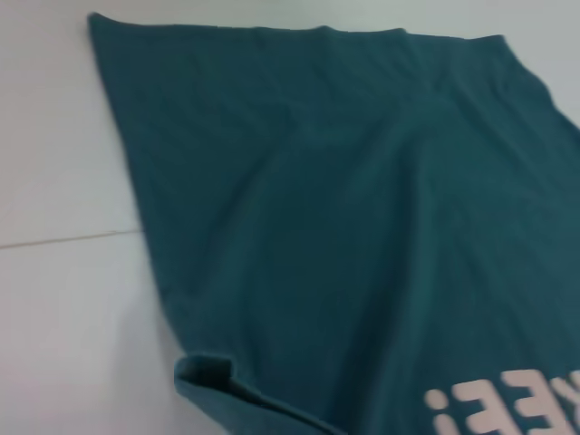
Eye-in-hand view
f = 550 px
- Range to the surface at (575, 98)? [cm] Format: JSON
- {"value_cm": 69.2}
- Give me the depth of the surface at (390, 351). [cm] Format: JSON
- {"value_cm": 35.5}
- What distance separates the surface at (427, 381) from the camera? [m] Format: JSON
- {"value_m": 0.347}
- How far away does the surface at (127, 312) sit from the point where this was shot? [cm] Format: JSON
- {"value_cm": 34.2}
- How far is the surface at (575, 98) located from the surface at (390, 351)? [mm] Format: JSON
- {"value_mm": 505}
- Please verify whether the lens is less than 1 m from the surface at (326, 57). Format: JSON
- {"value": true}
